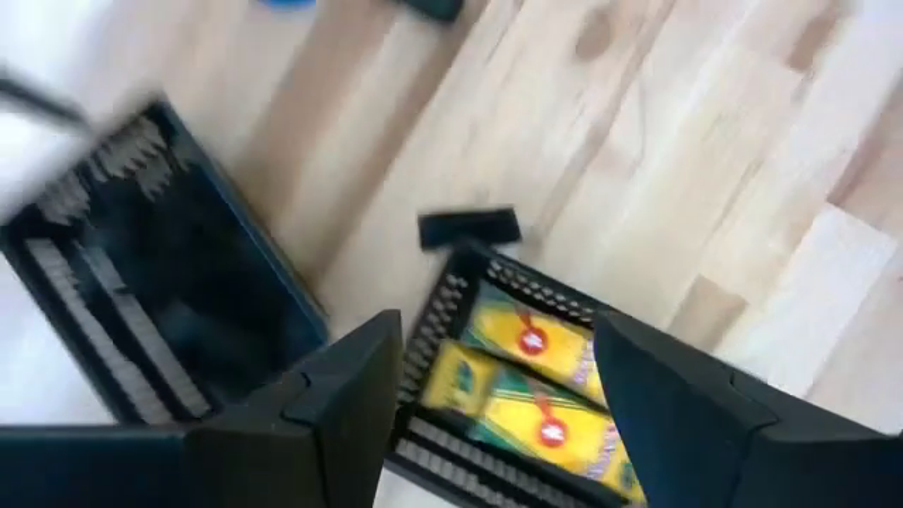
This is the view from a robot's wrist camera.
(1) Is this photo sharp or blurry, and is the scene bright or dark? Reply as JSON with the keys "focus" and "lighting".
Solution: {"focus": "blurry", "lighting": "bright"}
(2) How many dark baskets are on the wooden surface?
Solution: There are two dark baskets on the wooden surface.
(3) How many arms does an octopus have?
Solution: An octopus has eight arms.
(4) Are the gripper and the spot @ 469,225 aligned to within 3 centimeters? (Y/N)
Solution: Y.
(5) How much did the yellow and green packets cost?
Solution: The photo doesn't show a readable price, so I can't tell what the packets cost.
